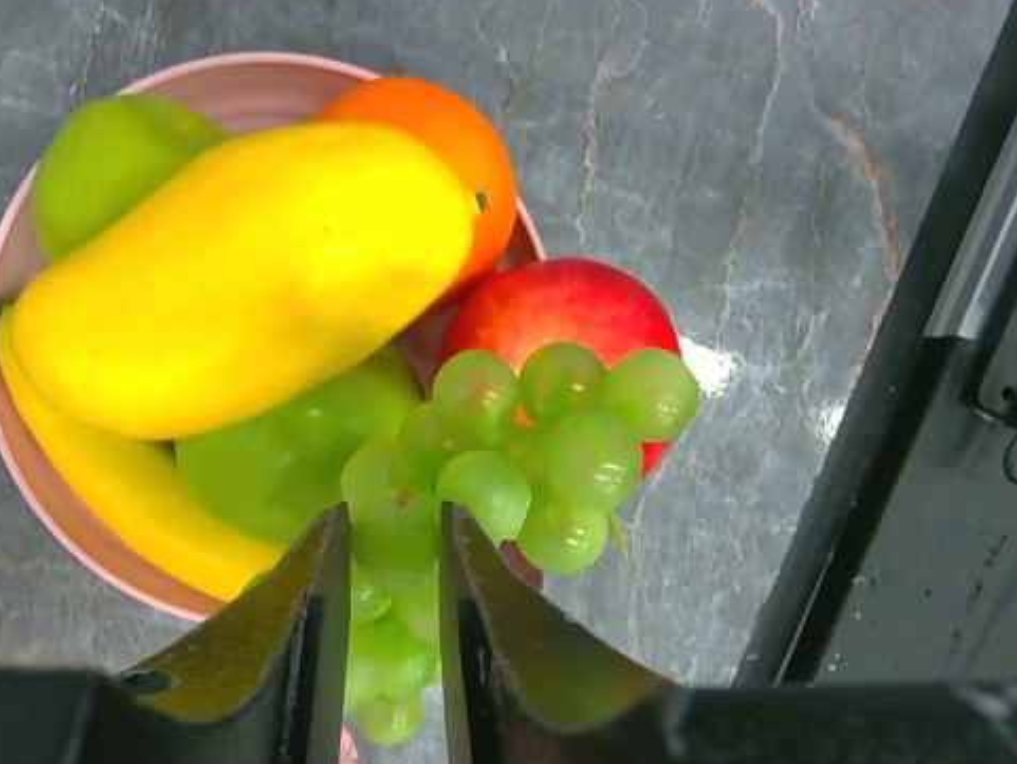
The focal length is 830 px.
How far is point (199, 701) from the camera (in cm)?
6.7
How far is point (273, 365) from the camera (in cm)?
19.6
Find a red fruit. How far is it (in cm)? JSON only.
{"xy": [586, 301], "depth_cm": 23.3}
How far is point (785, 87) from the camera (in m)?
0.335
